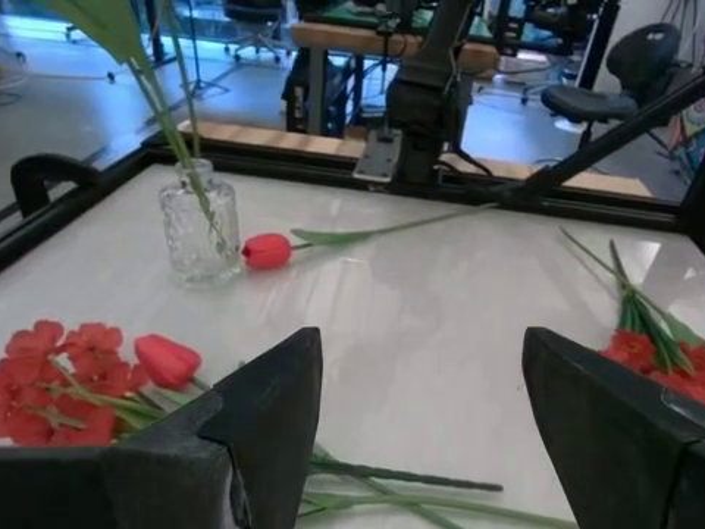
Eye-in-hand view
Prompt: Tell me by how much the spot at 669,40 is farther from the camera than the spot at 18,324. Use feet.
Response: 6.1 ft

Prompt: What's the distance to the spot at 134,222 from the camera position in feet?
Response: 1.7 ft

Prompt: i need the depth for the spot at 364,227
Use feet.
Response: 1.8 ft

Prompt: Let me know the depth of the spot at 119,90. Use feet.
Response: 12.2 ft

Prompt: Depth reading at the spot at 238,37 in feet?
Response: 13.6 ft

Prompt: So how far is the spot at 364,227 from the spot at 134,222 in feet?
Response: 0.8 ft

